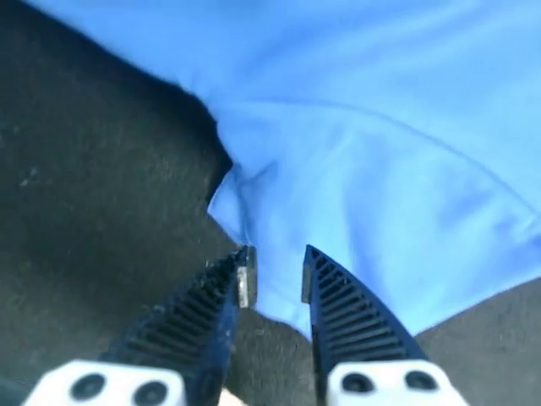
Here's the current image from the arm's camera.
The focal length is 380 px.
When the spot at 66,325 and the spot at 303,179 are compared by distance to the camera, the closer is the spot at 303,179.
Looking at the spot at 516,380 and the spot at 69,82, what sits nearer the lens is the spot at 69,82.
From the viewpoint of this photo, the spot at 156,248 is 161 millimetres away.
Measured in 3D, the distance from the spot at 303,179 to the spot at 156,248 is 69 millimetres.
